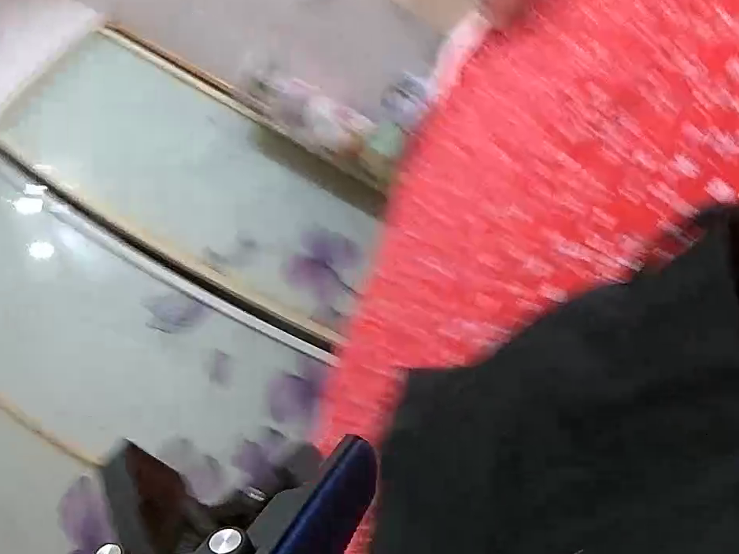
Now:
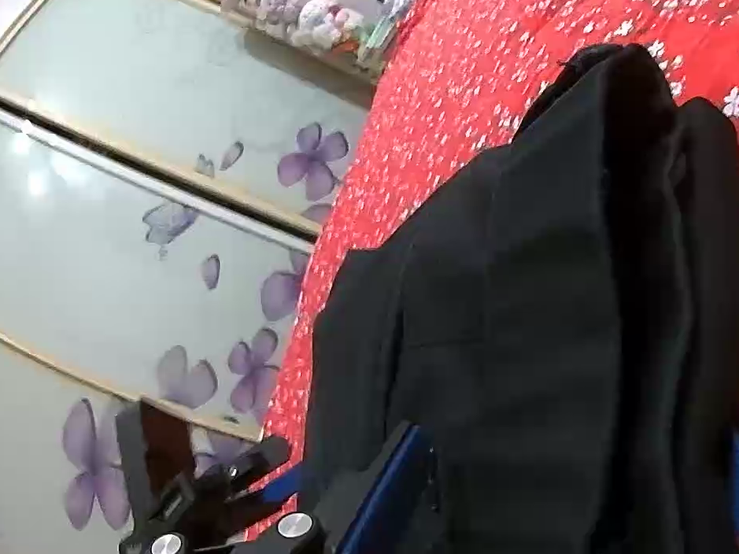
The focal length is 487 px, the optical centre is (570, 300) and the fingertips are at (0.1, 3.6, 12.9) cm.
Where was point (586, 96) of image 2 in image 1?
[714, 252]
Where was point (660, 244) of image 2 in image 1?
out of view
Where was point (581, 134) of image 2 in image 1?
[718, 286]
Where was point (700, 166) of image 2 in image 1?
out of view
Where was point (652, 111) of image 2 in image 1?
out of view
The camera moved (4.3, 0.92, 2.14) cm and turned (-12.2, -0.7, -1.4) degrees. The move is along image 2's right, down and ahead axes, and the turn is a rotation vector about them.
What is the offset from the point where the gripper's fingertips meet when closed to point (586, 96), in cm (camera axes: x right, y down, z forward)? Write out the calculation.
In image 1: (714, 252)
Lens distortion: small
With the camera's turn undone = (714, 252) rotated by (12.2, 0.7, 1.4) degrees = (730, 147)
Shift in x = 730 - 586 = 144 px
Pixels from centre = 730 - 570 = 160 px
Depth = (focal length * move right - pixels from centre * move ahead) / shift = (487 * 4.3 - 160 * 2.14) / 144 = (2094.1 - 342.4) / 144 = 1751.7 / 144 = 12.2 cm
Right of the camera: about 0.4 cm
Down from the camera: about -5.4 cm
Offset = (right, down, depth) - fingertips = (0.4, -5.4, 12.2) - (0.1, 3.6, 12.9) = (0.3, -9.0, -0.7) cm
Between the fingers? no
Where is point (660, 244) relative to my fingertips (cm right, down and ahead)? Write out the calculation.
In image 1: out of view, so can't triangulate
Estimated depth: about 12.0 cm
Right of the camera = (x - centre x) * depth / focal length = (660 - 570) * 12.0 / 487 = 2.2 cm
Down from the camera = (y - centre y) * depth / focal length = (244 - 300) * 12.0 / 487 = -1.4 cm
Offset = (right, down, depth) - fingertips = (2.2, -1.4, 12.0) - (0.1, 3.6, 12.9) = (2.1, -5.0, -0.9) cm
Between the fingers? no
